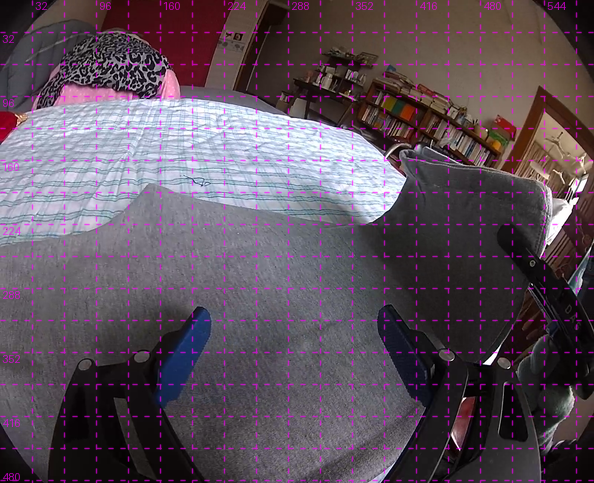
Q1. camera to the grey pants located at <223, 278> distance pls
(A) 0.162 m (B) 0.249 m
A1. (A)

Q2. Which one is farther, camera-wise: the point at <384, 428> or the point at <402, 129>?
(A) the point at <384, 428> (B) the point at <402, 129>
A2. (B)

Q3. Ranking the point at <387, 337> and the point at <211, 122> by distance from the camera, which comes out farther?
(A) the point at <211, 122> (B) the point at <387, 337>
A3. (A)

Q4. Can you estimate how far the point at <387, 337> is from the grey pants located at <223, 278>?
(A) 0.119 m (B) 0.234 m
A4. (A)

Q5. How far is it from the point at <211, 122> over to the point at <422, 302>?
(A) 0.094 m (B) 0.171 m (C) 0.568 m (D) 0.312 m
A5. (C)

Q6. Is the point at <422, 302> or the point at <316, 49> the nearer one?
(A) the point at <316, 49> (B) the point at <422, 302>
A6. (B)

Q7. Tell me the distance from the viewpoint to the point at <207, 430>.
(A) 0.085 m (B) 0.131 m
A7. (A)

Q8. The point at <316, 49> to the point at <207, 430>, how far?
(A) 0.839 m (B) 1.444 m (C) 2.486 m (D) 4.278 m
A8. (D)

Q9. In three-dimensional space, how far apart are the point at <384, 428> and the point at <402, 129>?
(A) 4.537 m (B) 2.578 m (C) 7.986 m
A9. (B)

